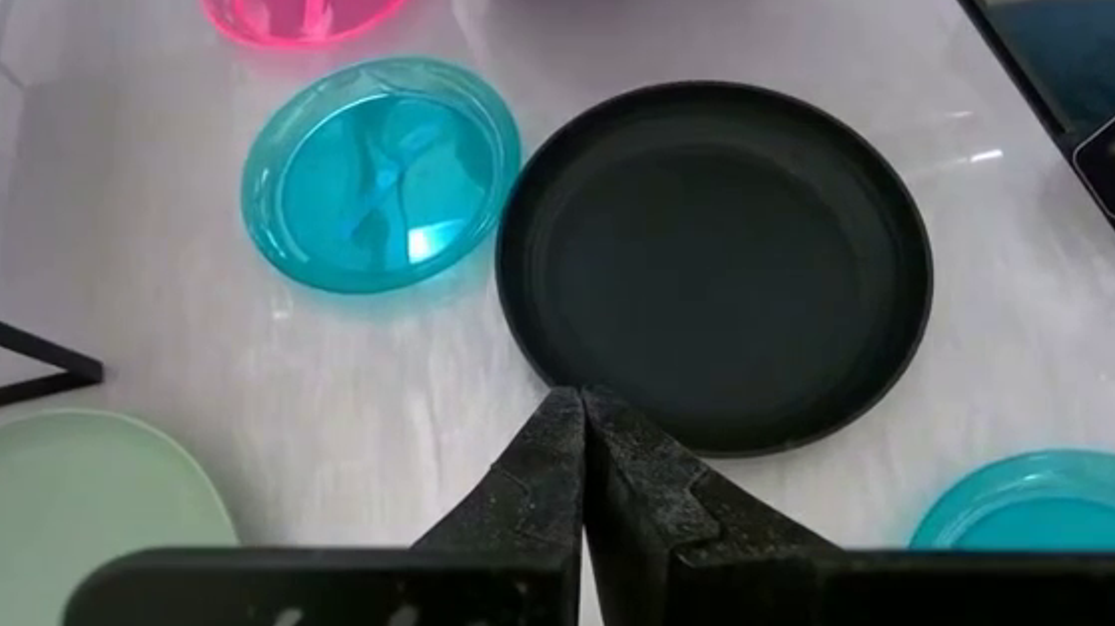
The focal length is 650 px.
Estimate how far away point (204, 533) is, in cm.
29.4
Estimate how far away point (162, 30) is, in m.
0.435
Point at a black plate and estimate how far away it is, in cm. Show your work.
Location: (715, 250)
Opposite edges: (523, 171), (912, 352)
Span in pixels = √((912 - 523)² + (352 - 171)²) = 429 px
Physical span ≈ 19.5 cm
Depth = focal length · physical span / span in pixels = 650 · 19.5 / 429 = 29.5 cm
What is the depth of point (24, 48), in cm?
44.1
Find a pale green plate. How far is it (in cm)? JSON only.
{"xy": [72, 489], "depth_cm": 30.7}
